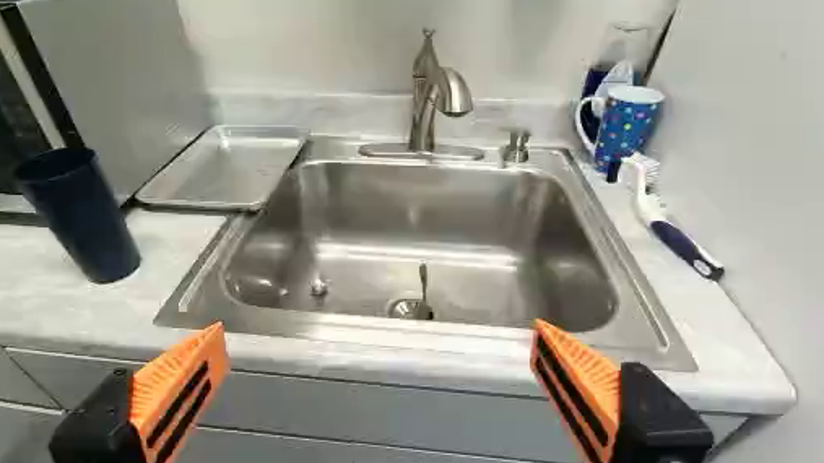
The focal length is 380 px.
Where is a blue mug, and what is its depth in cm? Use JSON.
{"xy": [629, 109], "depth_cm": 60.7}
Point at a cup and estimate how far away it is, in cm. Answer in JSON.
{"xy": [62, 182], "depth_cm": 40.1}
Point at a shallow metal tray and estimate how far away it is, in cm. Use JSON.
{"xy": [228, 171], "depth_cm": 72.0}
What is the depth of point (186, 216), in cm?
60.7
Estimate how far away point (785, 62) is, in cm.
39.7
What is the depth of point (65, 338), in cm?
44.2
